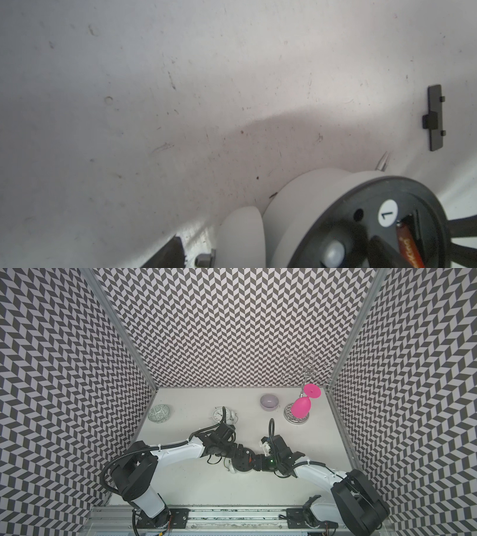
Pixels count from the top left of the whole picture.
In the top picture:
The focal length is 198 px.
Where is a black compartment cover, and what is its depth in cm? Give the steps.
Pixel: (436, 117)
Opposite edges: (432, 85), (434, 151)
Size in the image = sqrt((434 - 432)^2 + (151 - 85)^2) = 66 px
Real size: about 5.8 cm
Depth = focal length * real size / size in the image = 198 * 5.8 / 66 = 17.4 cm
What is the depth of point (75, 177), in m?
0.10
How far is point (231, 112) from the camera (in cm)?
12.1
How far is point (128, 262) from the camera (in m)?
0.11
